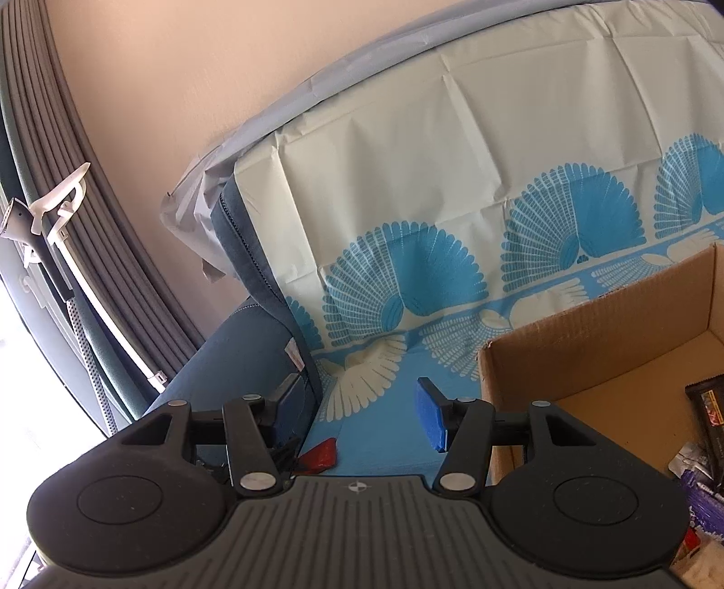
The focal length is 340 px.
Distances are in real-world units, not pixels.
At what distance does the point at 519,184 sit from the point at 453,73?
0.20 m

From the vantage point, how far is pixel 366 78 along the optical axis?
0.45 meters

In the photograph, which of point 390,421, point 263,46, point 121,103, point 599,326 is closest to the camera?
point 599,326

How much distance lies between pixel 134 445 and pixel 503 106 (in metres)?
0.54

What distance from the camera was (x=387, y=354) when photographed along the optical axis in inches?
20.64

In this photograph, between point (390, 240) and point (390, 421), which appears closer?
point (390, 421)

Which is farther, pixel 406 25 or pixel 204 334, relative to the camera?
pixel 204 334

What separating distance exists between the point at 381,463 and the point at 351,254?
1.006 ft

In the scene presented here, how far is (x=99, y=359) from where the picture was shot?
63.4cm

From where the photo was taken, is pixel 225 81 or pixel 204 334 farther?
pixel 204 334

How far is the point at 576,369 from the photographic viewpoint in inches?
10.47

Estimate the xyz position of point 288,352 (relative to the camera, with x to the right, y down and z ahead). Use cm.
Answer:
(-11.2, 7.9, 53.4)

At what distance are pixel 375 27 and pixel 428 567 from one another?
2.469 feet

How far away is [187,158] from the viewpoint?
2.327ft

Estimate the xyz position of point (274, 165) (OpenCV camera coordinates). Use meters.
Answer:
(-0.141, -0.233, 0.527)

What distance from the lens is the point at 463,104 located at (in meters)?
0.42

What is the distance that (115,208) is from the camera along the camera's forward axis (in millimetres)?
778

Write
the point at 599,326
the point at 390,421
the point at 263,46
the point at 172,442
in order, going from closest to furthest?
the point at 172,442, the point at 599,326, the point at 390,421, the point at 263,46

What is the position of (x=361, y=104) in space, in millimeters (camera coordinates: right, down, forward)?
(6, -311, 464)

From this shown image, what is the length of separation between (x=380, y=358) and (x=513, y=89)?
469mm

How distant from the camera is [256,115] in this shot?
0.53 meters

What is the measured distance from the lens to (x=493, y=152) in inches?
16.97

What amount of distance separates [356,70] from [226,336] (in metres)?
0.48
